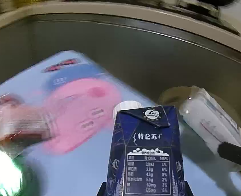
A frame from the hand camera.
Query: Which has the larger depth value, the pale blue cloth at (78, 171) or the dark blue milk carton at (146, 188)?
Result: The pale blue cloth is deeper.
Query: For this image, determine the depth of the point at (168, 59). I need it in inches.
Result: The point at (168, 59) sits about 24.3 in away.
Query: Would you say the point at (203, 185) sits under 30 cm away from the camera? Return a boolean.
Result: true
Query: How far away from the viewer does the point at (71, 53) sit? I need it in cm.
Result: Somewhere near 44.4 cm.
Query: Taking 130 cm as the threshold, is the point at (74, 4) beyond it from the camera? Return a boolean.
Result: false
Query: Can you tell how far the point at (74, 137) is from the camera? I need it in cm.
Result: 25.3 cm, roughly.
